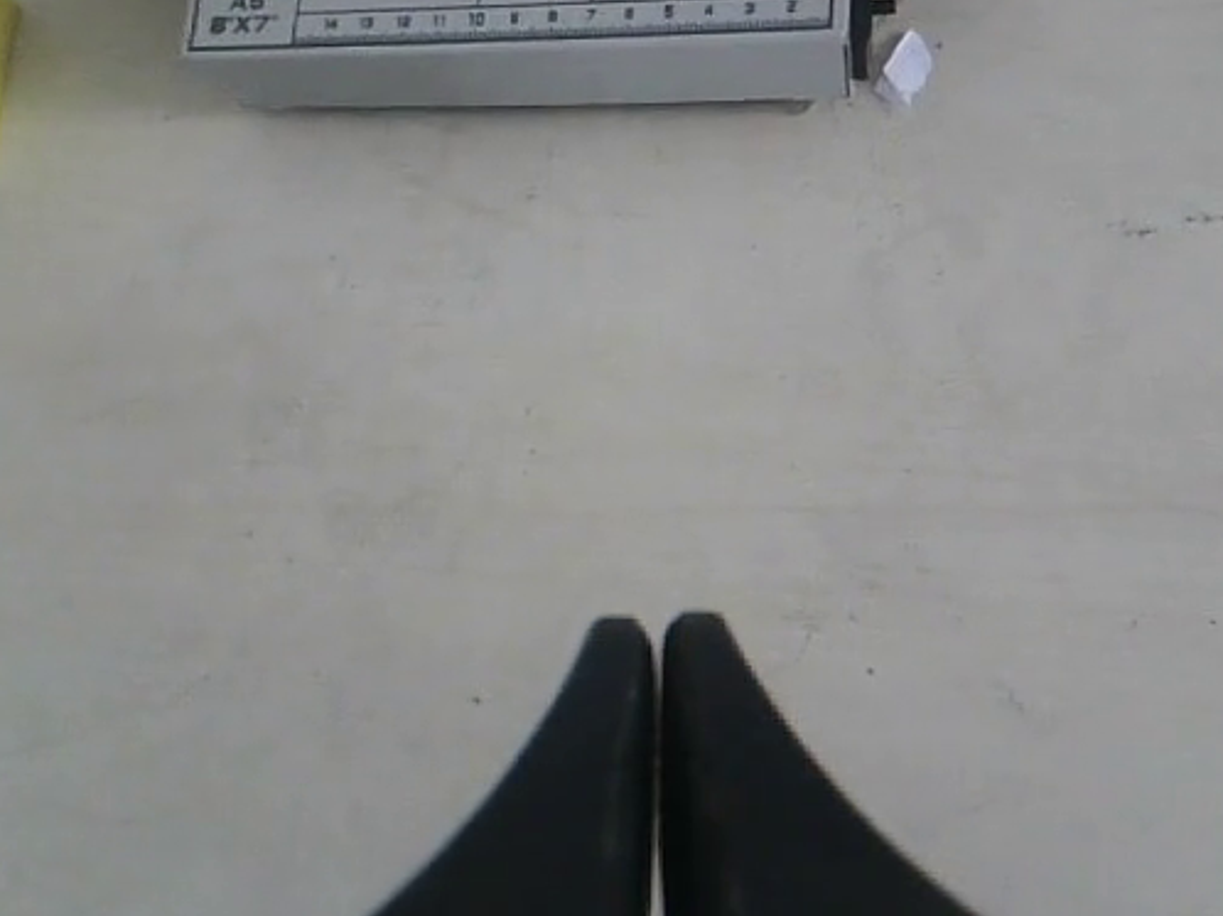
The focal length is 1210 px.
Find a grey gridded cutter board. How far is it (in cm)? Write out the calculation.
Location: (553, 6)
Opposite edges: (192, 12), (847, 3)
Size in pixels = sqrt((847 - 192)**2 + (12 - 3)**2) = 655 px
Real size ~ 17.6 cm
Distance = focal length * real size / size in pixels = 1210 * 17.6 / 655 = 32.5 cm
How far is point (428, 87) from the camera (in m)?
0.33
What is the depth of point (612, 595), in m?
0.31
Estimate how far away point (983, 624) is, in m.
0.29
